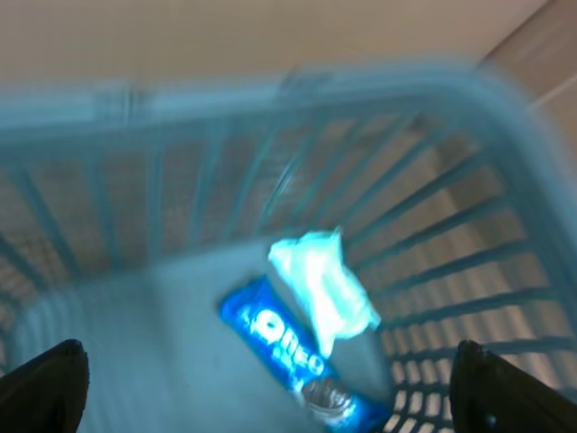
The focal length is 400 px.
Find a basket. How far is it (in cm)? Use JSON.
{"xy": [82, 206], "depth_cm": 25.3}
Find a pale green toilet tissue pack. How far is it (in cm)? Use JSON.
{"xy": [306, 258], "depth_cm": 43.5}
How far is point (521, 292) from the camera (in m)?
0.28
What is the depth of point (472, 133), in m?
0.27
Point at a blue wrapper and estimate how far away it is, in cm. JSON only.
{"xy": [254, 312], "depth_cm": 39.7}
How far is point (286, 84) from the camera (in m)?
0.22
